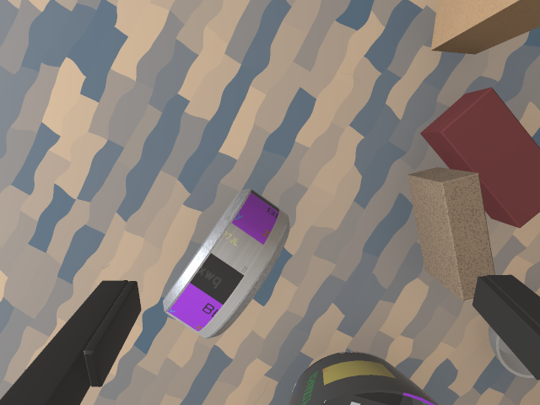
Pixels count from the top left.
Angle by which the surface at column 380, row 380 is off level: 79°
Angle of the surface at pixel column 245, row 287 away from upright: 79°
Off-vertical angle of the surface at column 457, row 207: 90°
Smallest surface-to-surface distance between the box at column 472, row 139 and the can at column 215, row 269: 10.3 cm
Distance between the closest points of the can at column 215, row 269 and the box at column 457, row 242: 8.5 cm
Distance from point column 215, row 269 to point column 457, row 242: 13.5 cm
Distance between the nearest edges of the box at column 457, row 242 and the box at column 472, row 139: 0.5 cm
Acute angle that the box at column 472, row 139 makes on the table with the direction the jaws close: 48°
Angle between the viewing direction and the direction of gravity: 9°
